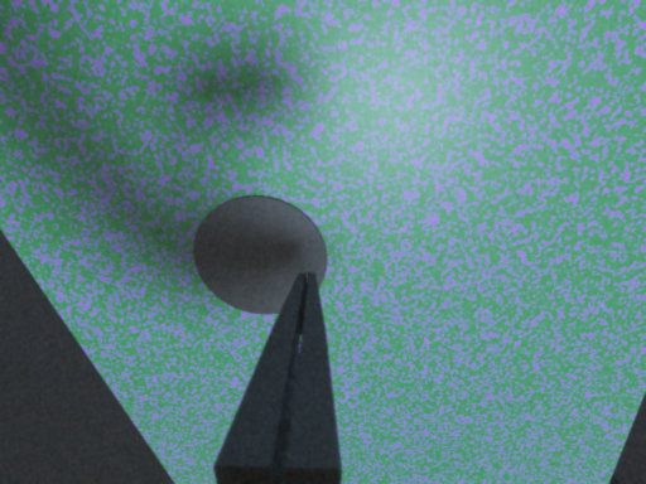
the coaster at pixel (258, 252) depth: 22.0 centimeters.
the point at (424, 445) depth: 32.2 centimeters.
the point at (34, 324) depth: 125.2 centimeters.
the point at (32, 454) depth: 164.0 centimeters.
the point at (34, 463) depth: 167.5 centimeters.
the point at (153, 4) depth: 16.1 centimeters.
